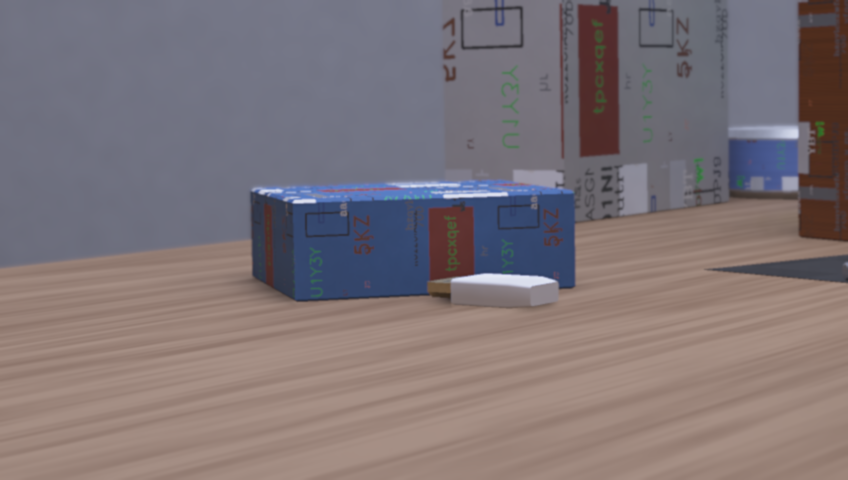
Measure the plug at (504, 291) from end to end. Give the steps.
Real size ≈ 3.7 cm
Opposite edges: (427, 291), (557, 291)
Size in pixels = 557 - 427 = 130 px
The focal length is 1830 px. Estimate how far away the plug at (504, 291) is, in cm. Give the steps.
Depth = focal length × real size / size in pixels = 1830 × 3.7 / 130 = 52.1 cm
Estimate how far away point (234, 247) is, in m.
0.70
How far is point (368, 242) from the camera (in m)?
0.51
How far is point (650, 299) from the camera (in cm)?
50.1
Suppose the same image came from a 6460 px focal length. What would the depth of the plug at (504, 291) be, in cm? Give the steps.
Depth = focal length × real size / size in pixels = 6460 × 3.7 / 130 = 183.9 cm
